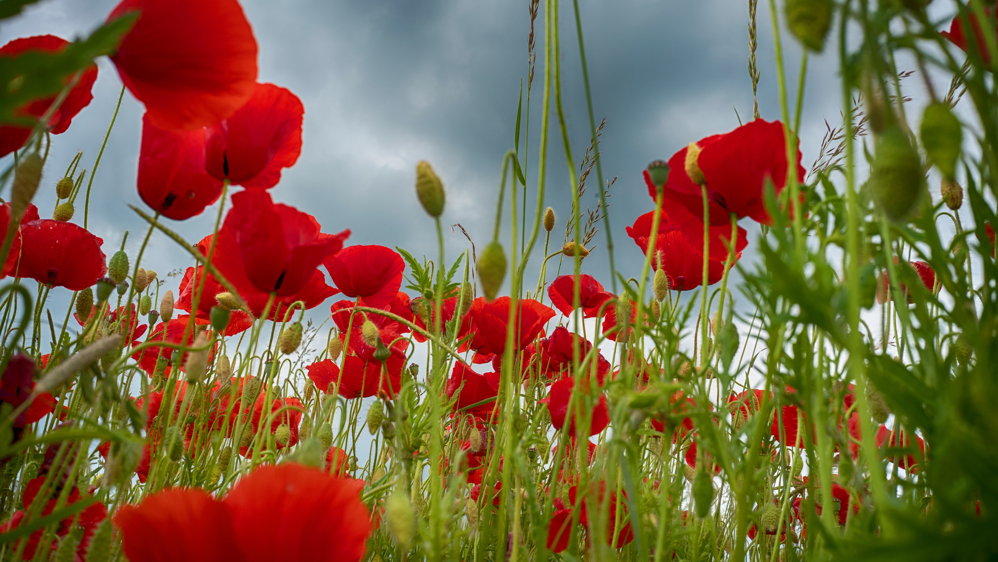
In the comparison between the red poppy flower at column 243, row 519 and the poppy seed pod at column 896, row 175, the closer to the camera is the poppy seed pod.
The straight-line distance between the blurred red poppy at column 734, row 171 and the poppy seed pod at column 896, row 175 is 14.9 centimeters.
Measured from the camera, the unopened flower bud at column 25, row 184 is 20.9 centimeters away.
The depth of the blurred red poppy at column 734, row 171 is 30.4 centimeters.
